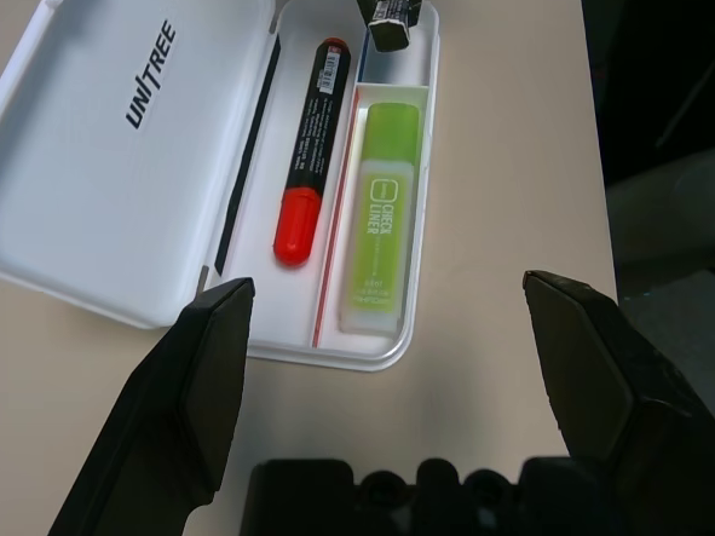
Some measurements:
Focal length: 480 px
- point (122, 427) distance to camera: 0.07 metres.
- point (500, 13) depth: 0.27 metres.
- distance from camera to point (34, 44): 0.15 metres.
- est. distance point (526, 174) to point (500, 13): 0.11 metres.
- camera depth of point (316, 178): 0.21 metres.
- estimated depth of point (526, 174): 0.23 metres.
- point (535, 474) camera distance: 0.06 metres.
